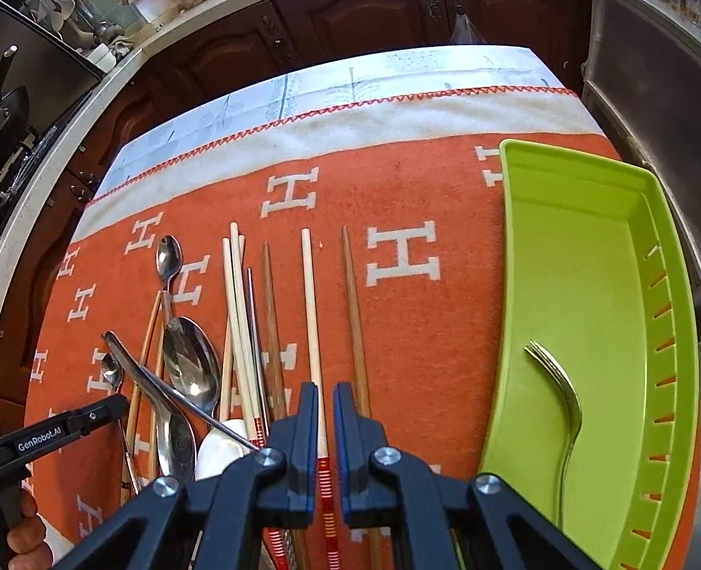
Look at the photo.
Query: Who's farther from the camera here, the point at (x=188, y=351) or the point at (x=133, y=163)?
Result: the point at (x=133, y=163)
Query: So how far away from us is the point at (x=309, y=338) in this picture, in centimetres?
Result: roughly 19.1cm
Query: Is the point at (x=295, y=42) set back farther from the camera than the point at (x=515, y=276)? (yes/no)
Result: yes
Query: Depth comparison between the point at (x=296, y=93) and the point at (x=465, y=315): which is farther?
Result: the point at (x=296, y=93)
